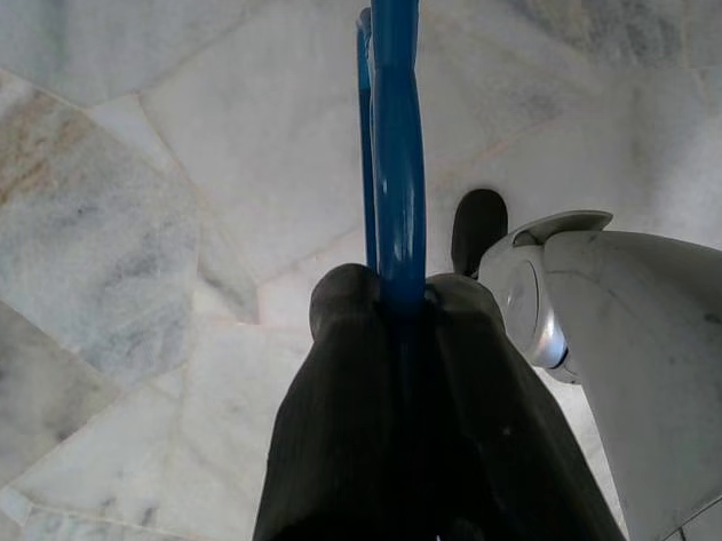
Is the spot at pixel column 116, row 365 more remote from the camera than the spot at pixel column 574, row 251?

yes

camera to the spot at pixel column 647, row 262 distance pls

18.6 centimetres

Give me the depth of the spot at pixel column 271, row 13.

59.8 centimetres

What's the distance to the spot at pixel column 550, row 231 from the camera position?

31.5 centimetres

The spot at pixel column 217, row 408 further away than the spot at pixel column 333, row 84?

yes

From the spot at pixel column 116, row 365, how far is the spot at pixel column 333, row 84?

52.5 centimetres

